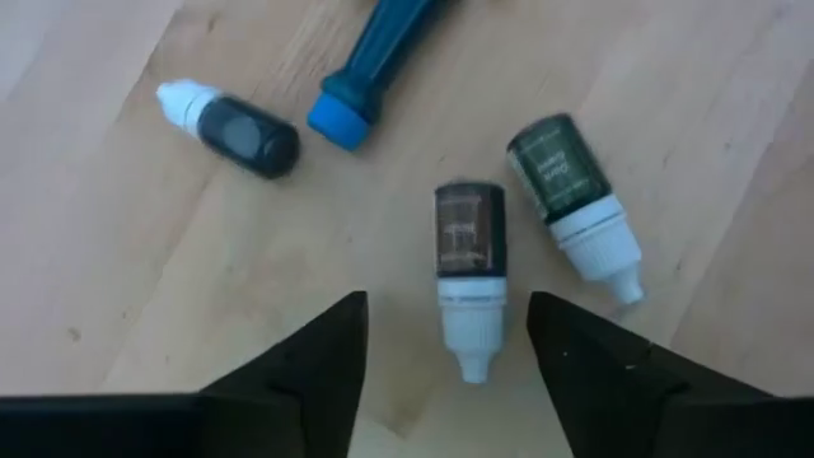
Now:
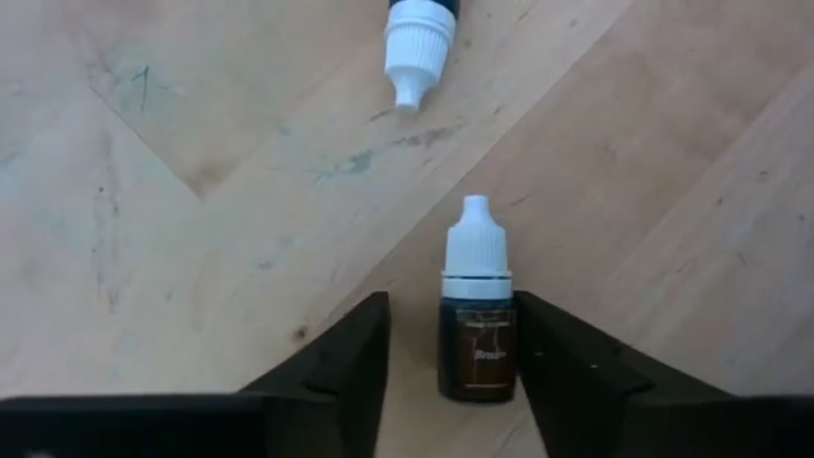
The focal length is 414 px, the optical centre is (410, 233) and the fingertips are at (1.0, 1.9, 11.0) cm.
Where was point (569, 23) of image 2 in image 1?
[724, 146]
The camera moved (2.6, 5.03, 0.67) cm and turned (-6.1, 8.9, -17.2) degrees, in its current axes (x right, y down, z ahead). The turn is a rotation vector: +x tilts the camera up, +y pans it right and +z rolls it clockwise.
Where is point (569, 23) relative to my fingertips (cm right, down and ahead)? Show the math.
Match in image 1: (724, 146)
Lens distortion: small
With the camera's turn undone = (724, 146) rotated by (6.1, -8.9, 17.2) degrees = (654, 191)
Disparity in y = 191 - 23 = 168 px
Pixels from centre = 191 - 233 = -42 px
Depth = (focal length × move down - pixels from centre × move ahead) / disparity = (414 × 5.03 - (-42) × 0.67) / 168 = (2082.42 - (-28.14)) / 168 = 2110.56 / 168 = 12.6 cm
Right of the camera = (x - centre x) × depth / focal length = (569 - 410) × 12.6 / 414 = 4.8 cm
Down from the camera = (y - centre y) × depth / focal length = (23 - 233) × 12.6 / 414 = -6.4 cm
From the fingertips = (right, down, depth) - fingertips = (4.8, -6.4, 12.6) - (1.0, 1.9, 11.0) = (3.8, -8.3, 1.6) cm
Between the fingers? no
